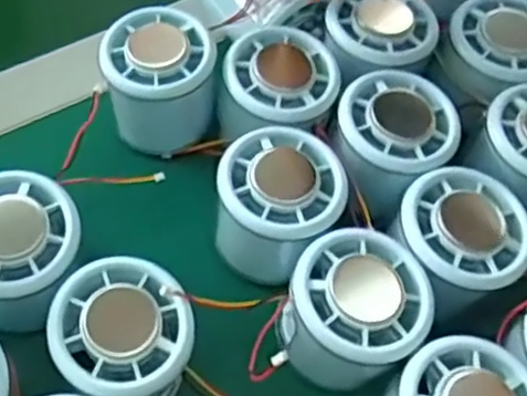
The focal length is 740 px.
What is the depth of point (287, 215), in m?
0.323
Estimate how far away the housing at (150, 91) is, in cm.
38.9
